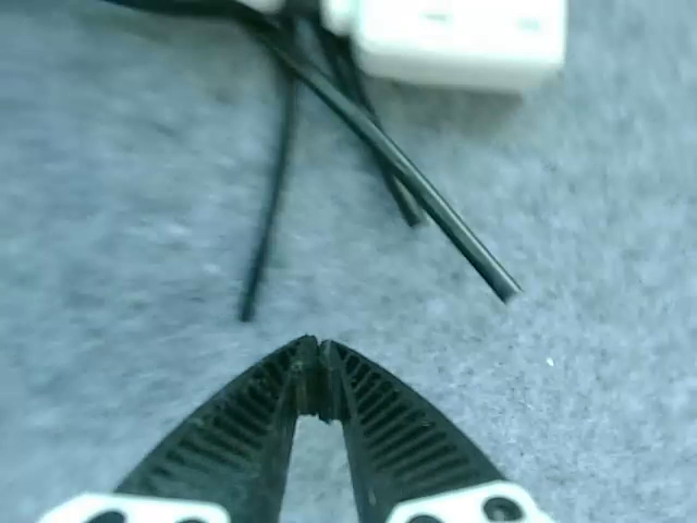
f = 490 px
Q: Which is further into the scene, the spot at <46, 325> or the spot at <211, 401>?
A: The more distant is the spot at <46, 325>.
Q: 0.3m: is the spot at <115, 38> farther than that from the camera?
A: No.
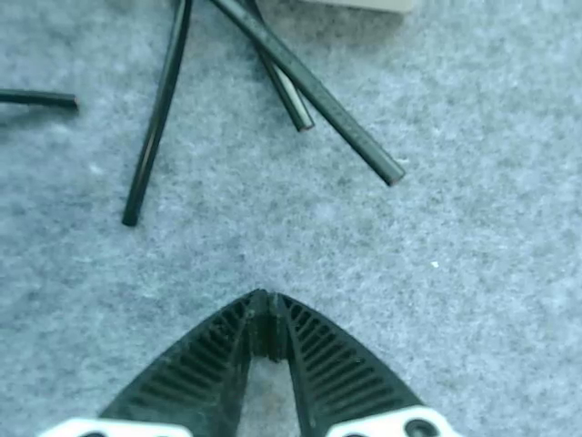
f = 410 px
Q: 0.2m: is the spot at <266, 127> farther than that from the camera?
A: No.
